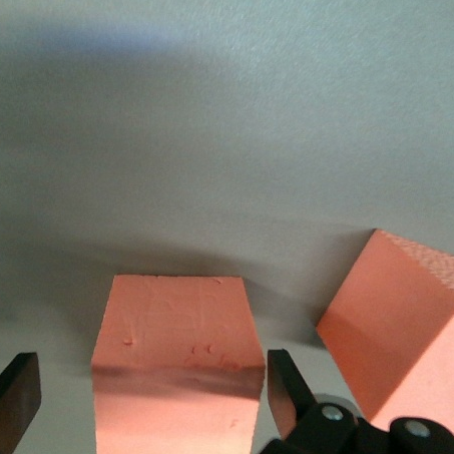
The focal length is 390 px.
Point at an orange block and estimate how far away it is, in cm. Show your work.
Location: (174, 360)
Endpoints: (91, 364), (264, 364)
Size in pixels = 264 − 91 = 173 px
Actual size ≈ 6.1 cm
Distance = focal length × actual size / size in pixels = 390 × 6.1 / 173 = 13.8 cm
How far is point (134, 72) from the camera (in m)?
0.150
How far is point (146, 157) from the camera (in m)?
0.164
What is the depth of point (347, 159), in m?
0.167
